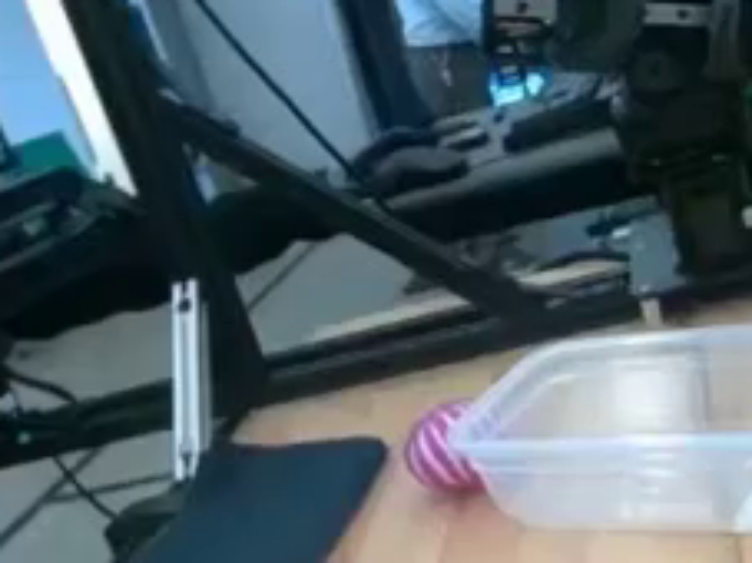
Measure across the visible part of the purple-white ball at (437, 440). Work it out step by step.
Physical size ~ 4.4 cm
Opposite edges: (431, 410), (447, 491)
Size in the image = sqrt((447 - 431)**2 + (491 - 410)**2) = 83 px
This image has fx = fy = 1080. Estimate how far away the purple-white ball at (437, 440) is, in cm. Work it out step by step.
Distance = focal length * physical size / size in the image = 1080 * 4.4 / 83 = 57.3 cm
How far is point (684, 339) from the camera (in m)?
0.53
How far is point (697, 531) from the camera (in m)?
0.47
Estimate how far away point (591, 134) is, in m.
1.12
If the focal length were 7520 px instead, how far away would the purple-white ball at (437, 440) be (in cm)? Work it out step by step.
Distance = focal length * physical size / size in the image = 7520 * 4.4 / 83 = 398.7 cm
